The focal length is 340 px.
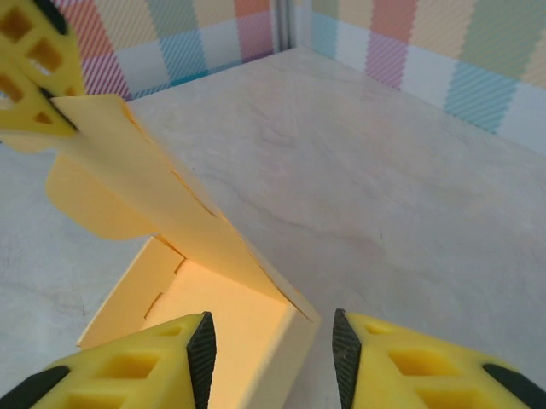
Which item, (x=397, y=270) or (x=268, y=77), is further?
(x=268, y=77)

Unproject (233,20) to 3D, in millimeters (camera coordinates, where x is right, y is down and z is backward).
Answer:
(-77, -399, -715)

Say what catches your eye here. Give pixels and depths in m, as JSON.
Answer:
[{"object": "box", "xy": [230, 315], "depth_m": 0.259}]

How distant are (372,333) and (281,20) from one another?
0.808 meters

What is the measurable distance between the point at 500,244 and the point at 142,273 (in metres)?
0.343

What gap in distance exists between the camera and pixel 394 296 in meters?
0.305

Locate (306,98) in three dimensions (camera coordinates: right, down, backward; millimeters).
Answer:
(66, -187, -584)

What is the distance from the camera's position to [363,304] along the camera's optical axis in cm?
30.3

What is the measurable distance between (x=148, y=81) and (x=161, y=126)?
0.199 m

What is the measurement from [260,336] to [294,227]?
0.157 meters

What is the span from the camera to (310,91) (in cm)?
60.1

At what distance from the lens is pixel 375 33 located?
22.38 inches

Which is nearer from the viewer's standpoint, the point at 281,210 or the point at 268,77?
the point at 281,210

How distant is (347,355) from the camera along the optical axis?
7.8cm

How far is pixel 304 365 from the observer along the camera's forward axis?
27.0cm

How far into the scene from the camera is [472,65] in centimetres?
45.0

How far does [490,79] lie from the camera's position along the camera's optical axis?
437mm

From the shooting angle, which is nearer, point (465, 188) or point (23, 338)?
point (23, 338)
